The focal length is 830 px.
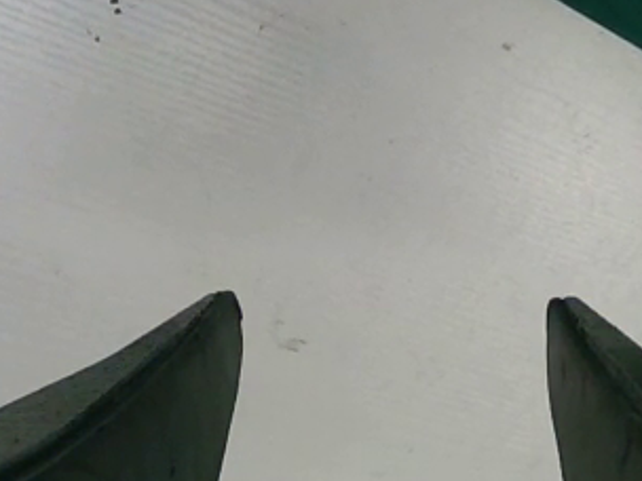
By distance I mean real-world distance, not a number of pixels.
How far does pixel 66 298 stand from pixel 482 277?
14.1 centimetres

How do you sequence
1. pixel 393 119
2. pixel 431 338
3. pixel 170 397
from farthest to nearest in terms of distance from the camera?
pixel 431 338
pixel 393 119
pixel 170 397

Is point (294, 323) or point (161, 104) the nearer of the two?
point (161, 104)

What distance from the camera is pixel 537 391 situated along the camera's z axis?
343mm

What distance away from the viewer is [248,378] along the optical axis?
1.014ft

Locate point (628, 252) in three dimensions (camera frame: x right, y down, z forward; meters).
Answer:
(0.117, 0.004, 0.305)

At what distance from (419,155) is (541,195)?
50mm

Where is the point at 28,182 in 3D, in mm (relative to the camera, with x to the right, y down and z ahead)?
(-83, -17, 250)

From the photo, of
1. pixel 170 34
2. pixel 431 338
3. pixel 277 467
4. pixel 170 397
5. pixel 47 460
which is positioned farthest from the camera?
pixel 277 467

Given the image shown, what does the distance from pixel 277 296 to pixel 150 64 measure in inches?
3.65

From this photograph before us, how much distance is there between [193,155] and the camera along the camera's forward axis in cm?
25.3

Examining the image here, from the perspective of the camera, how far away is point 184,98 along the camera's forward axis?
0.242m

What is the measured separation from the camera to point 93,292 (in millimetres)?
276

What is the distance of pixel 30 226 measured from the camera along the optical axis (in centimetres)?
25.8

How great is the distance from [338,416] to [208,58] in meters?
0.157

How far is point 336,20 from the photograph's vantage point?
235mm

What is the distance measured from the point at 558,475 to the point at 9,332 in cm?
24.5

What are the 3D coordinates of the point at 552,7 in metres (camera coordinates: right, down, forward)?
(0.070, -0.070, 0.242)

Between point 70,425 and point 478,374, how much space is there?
0.257 m

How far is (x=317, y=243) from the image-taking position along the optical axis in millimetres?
279

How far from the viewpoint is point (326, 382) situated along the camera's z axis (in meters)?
0.317

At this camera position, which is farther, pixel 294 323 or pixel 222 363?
pixel 294 323

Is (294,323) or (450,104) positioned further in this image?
(294,323)
